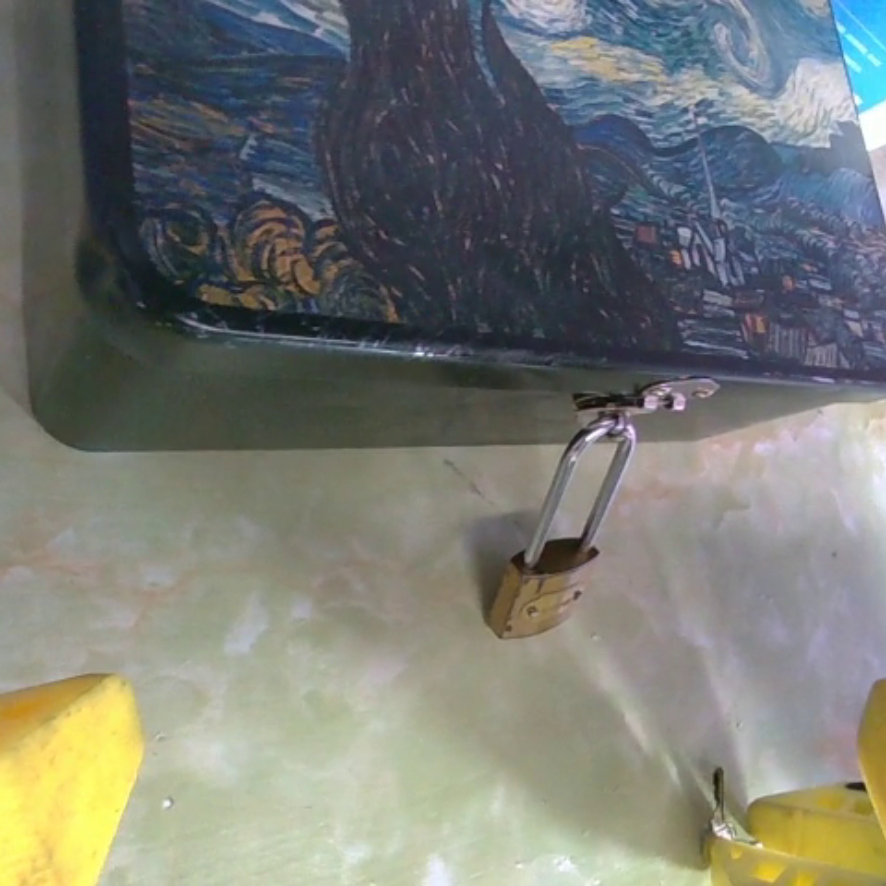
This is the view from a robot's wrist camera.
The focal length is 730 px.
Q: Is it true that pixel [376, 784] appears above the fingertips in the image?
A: no
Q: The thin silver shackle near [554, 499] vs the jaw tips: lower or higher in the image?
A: higher
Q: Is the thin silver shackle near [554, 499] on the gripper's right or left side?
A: right
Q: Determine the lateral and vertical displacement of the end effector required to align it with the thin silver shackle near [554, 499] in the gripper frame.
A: right by 14 mm, then down by 35 mm
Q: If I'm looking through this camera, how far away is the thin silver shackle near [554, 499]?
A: 193 mm
